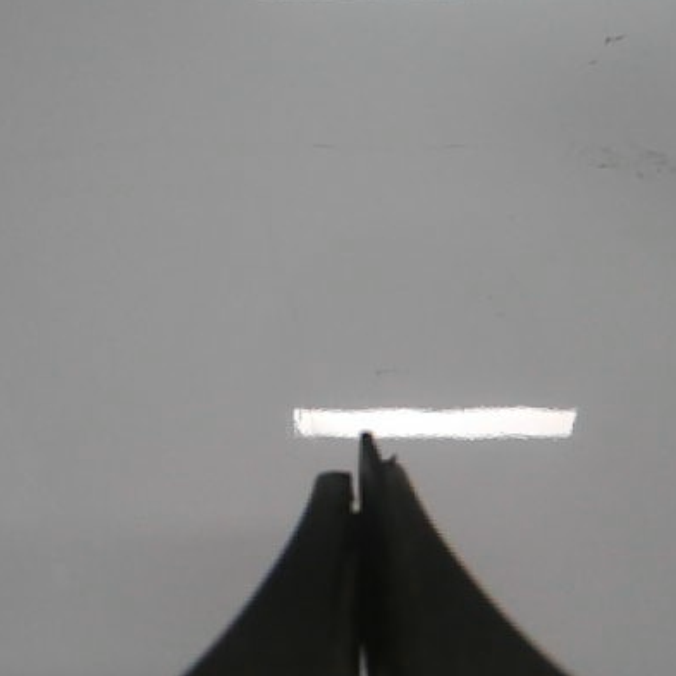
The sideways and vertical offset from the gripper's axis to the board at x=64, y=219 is 12.5 cm to the left and 2.2 cm down.
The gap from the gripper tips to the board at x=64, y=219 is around 28.0 cm.
